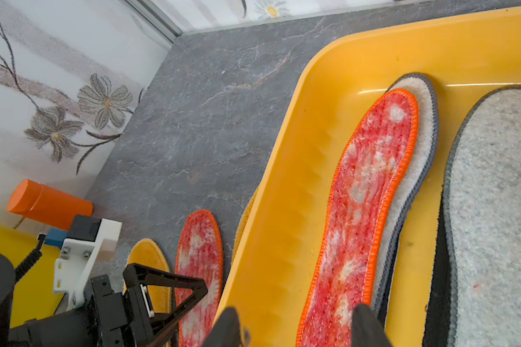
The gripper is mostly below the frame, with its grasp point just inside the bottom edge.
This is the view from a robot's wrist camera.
<question>How far do the arm's fingertips sit from the grey-white felt insole at pixel [507, 182] in cm?</question>
<answer>22.4 centimeters.</answer>
<question>Estimate how much forward motion is left before the fingertips draw even with the red-orange insole at pixel [376, 156]. Measure in cm.</question>
<answer>20.6 centimeters.</answer>
<question>Tell me whether the red-orange insole at pixel [376, 156] is left or right of the end effector.</question>
<answer>Right.</answer>
